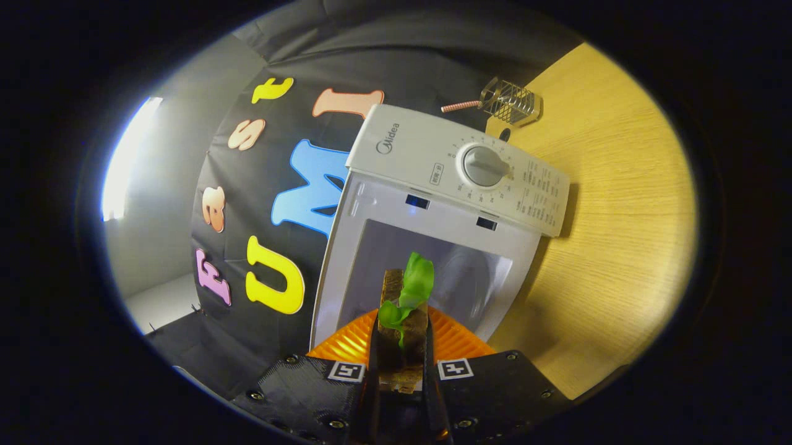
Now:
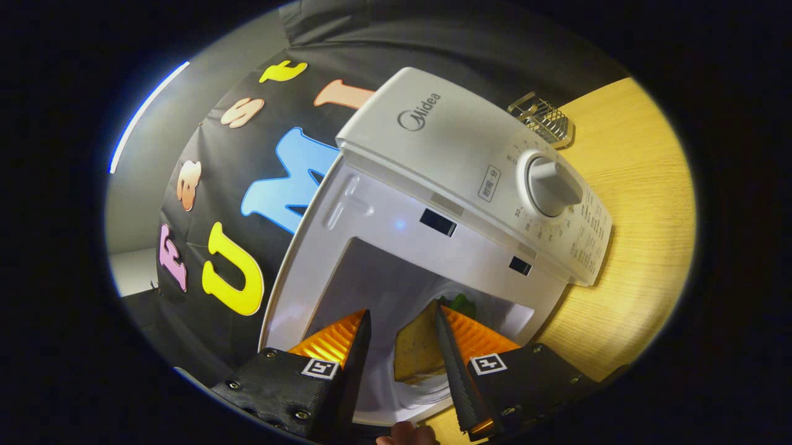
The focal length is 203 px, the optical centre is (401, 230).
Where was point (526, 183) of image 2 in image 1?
[463, 168]
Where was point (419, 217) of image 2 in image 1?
[404, 200]
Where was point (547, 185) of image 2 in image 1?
[478, 166]
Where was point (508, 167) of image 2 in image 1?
[449, 160]
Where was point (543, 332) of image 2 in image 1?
[532, 282]
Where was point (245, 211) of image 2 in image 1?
[275, 221]
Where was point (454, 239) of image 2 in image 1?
[431, 210]
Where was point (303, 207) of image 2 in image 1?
[328, 208]
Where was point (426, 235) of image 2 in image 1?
[412, 210]
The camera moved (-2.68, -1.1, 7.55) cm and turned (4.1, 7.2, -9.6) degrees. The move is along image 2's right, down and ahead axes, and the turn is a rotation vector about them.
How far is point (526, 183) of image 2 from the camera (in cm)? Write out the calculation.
In image 1: (463, 168)
Lens distortion: too large to triangulate
Estimated depth ≈ 9.2 cm
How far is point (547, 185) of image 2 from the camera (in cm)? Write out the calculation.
In image 1: (478, 166)
Lens distortion: too large to triangulate
Estimated depth ≈ 8.9 cm
